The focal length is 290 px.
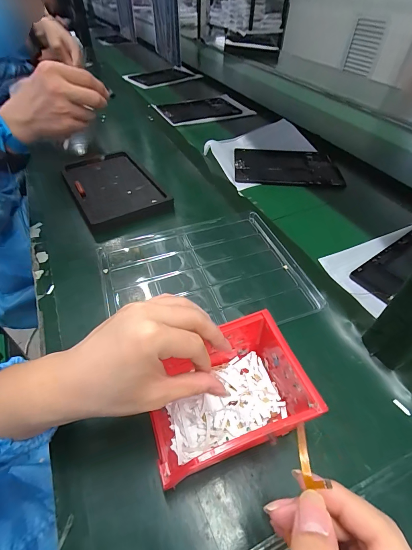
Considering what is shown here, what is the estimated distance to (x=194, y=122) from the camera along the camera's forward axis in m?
0.880

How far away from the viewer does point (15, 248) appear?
66.0cm

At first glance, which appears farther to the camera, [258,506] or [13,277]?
[13,277]

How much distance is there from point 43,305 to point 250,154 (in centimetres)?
58.1

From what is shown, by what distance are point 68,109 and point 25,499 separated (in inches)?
20.26

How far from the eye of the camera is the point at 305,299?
0.381m

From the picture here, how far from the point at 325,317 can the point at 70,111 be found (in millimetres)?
452

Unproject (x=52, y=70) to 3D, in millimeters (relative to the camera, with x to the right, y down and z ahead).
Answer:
(-206, -275, 385)

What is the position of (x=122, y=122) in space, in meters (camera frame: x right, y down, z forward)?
(-0.256, -0.467, 0.875)

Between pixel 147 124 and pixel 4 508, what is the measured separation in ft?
3.021

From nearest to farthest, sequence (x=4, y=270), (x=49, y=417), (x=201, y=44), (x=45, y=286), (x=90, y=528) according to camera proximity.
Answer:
(x=49, y=417), (x=90, y=528), (x=45, y=286), (x=4, y=270), (x=201, y=44)

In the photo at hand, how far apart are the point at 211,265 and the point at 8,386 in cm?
28.4

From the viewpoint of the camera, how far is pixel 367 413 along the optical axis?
29.8cm

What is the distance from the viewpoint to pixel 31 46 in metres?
0.893

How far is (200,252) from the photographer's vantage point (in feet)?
1.484

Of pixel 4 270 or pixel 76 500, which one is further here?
pixel 4 270

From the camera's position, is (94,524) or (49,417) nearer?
(49,417)

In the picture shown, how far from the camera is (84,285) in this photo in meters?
0.417

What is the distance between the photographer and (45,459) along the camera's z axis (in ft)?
1.410

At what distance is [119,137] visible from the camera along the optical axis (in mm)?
833

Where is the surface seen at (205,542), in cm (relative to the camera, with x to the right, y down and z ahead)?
(0.0, 21.4, 22.9)

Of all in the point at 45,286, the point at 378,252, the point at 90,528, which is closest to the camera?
the point at 90,528

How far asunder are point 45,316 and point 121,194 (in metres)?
0.280
